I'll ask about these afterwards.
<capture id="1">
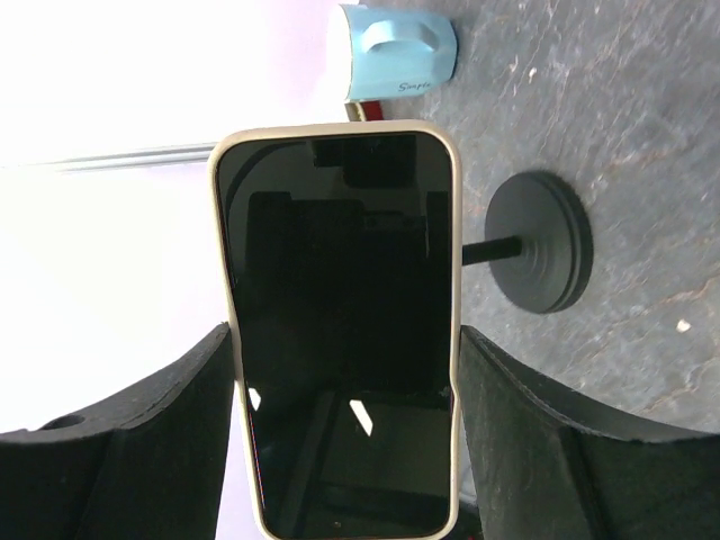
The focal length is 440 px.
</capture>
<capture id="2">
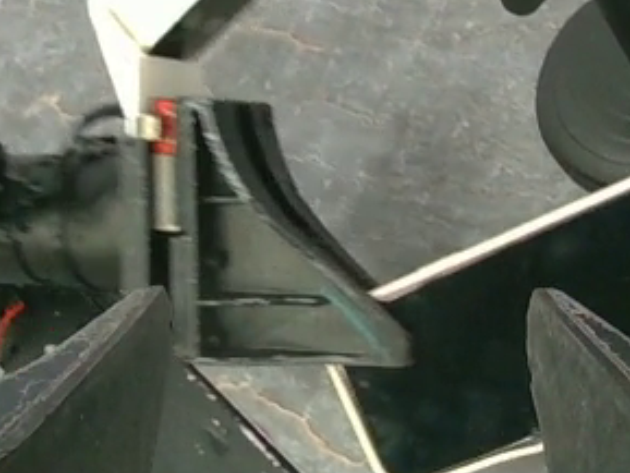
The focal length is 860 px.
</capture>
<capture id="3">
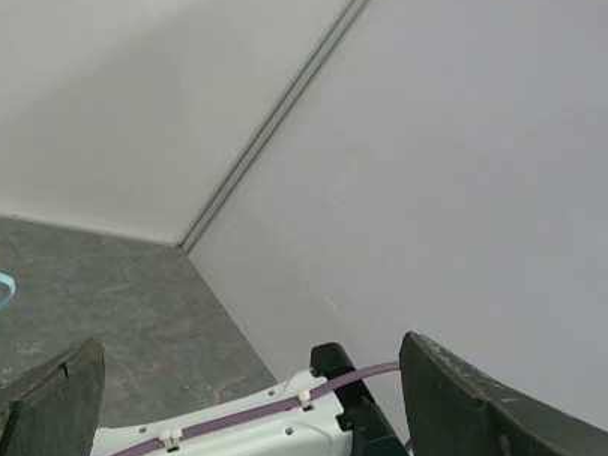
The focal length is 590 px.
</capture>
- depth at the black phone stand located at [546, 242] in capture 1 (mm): 314
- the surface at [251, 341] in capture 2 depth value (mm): 325
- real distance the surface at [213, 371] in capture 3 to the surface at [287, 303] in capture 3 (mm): 227
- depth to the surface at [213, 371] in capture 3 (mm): 975
